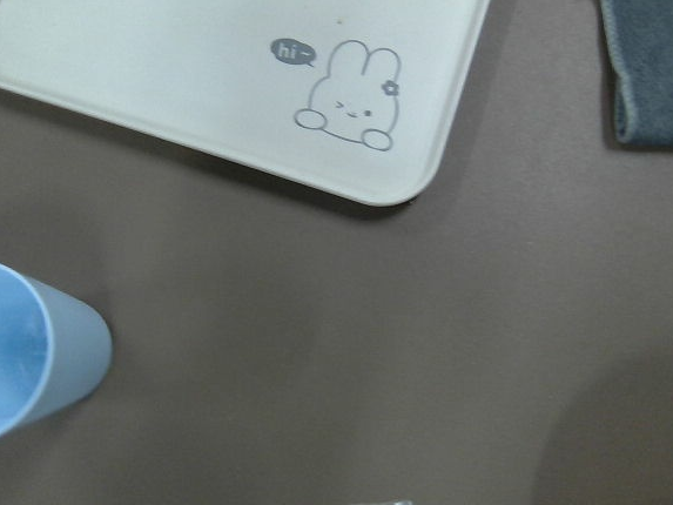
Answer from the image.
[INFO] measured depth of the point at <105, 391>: 29.9 centimeters
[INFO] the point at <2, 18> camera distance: 34.1 centimeters
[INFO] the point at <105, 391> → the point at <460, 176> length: 23.5 centimeters
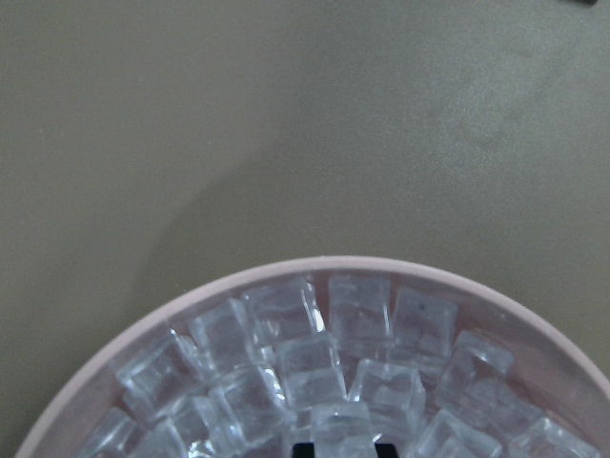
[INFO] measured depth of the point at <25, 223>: 21.0 centimeters
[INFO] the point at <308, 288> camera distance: 17.3 centimeters
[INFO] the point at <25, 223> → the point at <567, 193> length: 27.0 centimeters
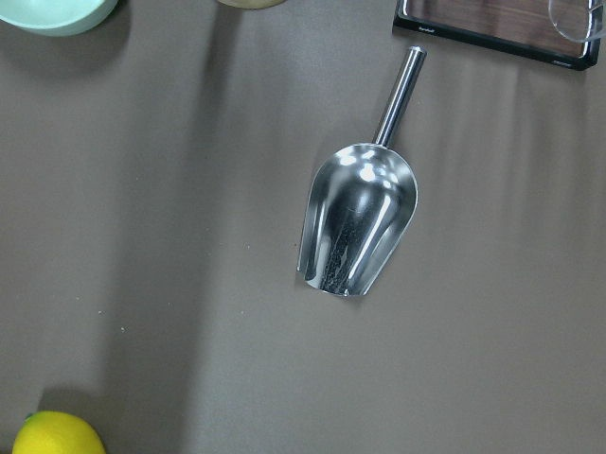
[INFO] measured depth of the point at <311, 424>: 42.6 centimeters
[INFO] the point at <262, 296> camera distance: 42.6 centimeters
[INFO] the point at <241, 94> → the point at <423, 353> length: 31.4 centimeters
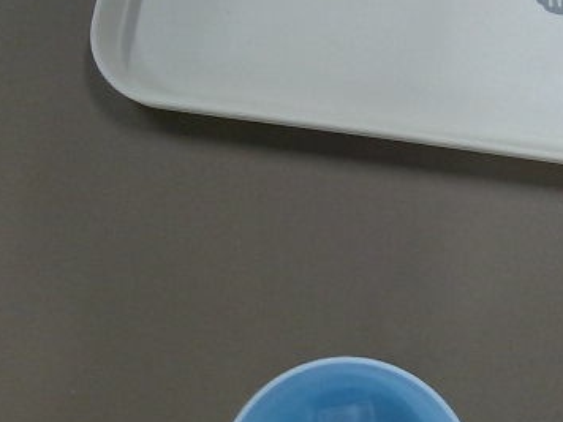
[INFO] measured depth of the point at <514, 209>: 30.0 centimeters
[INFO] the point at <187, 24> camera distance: 33.4 centimeters
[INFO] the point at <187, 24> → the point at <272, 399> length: 18.4 centimeters
